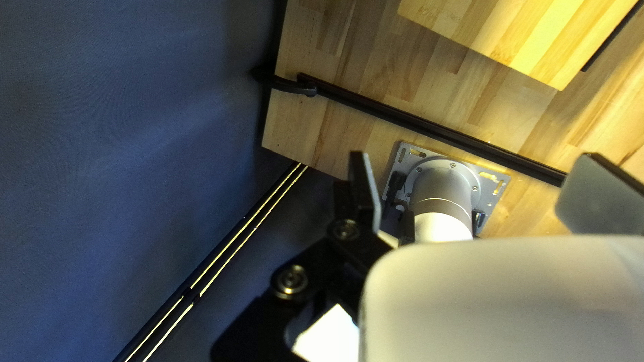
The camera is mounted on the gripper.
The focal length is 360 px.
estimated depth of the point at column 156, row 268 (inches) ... 22.3
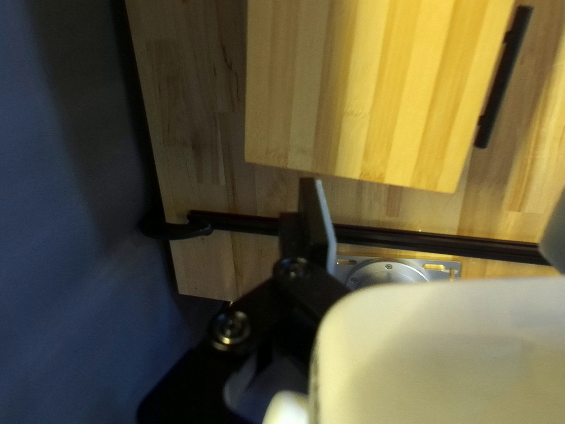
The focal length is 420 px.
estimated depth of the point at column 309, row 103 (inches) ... 13.9
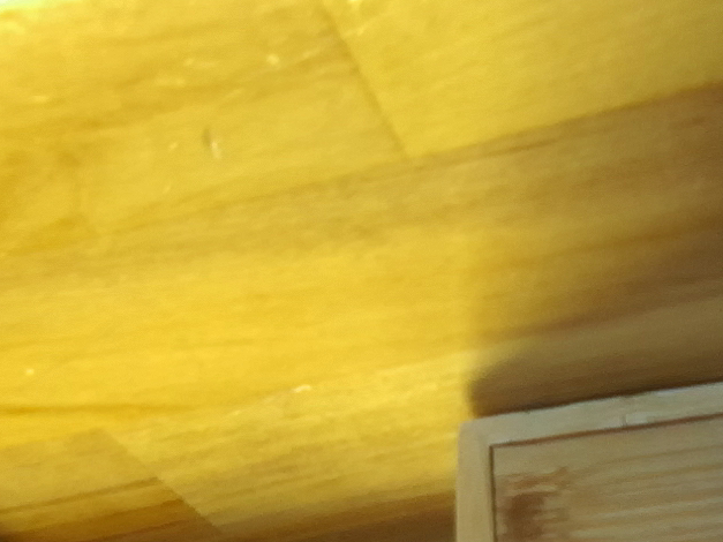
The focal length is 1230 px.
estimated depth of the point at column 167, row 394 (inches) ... 8.2
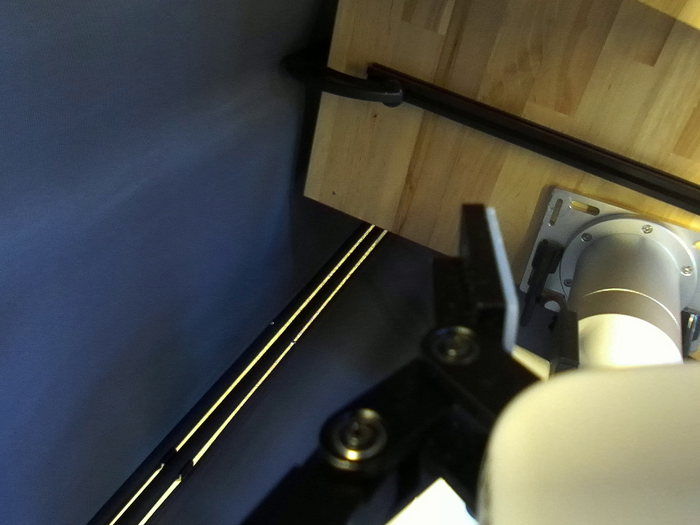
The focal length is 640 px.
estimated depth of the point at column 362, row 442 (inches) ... 3.6
